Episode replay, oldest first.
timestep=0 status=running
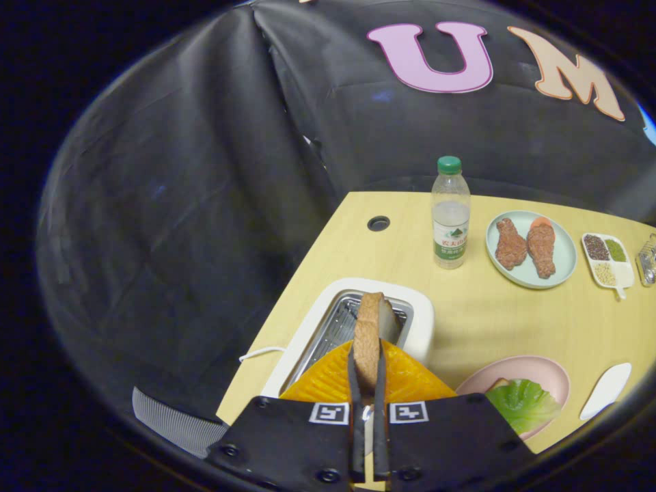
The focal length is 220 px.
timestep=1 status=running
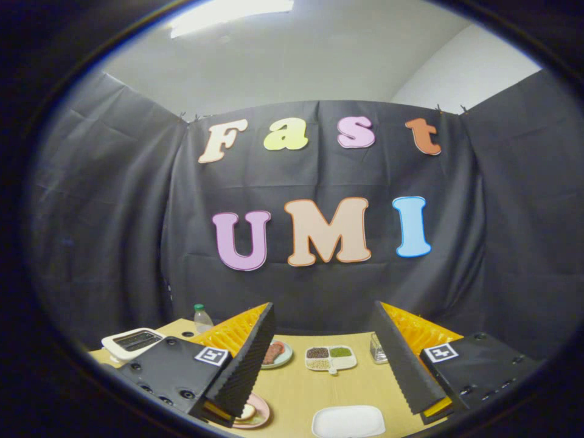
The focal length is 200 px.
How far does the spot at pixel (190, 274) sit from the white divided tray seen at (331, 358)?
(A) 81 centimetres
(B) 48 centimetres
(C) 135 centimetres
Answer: A
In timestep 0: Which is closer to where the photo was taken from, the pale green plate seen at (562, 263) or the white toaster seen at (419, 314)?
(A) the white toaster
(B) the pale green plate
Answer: A
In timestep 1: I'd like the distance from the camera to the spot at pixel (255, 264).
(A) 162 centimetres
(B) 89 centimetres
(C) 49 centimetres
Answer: B
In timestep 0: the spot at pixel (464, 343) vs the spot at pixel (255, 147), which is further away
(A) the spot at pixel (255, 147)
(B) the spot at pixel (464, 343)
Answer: A
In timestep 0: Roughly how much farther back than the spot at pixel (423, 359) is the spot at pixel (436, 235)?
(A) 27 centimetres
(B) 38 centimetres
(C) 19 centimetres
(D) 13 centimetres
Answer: C
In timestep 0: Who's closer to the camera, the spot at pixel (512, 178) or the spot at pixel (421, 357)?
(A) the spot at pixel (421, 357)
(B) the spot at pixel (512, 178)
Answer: A
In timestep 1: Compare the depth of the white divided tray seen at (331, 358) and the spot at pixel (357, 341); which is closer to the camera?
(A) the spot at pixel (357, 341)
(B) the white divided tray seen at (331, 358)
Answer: B
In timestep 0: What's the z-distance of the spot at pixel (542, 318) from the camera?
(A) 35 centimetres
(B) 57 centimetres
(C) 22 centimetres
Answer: C
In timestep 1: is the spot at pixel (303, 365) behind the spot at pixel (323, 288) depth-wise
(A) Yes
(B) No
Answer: B
